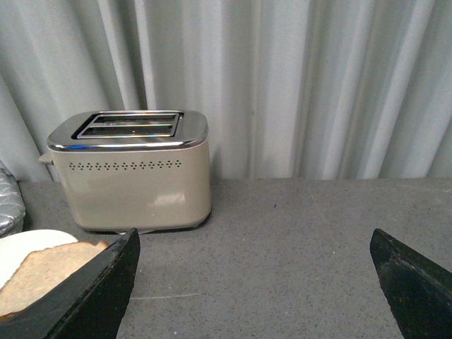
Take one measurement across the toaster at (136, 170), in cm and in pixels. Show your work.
Physical size ≈ 23.8 cm
Edge pixels: (57, 173), (209, 169)
Size in pixels = √((209 - 57)² + (173 - 169)²) = 152 px
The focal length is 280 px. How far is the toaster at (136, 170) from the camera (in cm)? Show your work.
Depth = focal length × physical size / size in pixels = 280 × 23.8 / 152 = 43.8 cm
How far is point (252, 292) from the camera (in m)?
0.40
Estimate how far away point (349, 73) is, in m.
0.56
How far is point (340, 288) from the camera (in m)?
0.41
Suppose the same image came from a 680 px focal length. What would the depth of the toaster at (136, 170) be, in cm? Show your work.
Depth = focal length × physical size / size in pixels = 680 × 23.8 / 152 = 106.5 cm
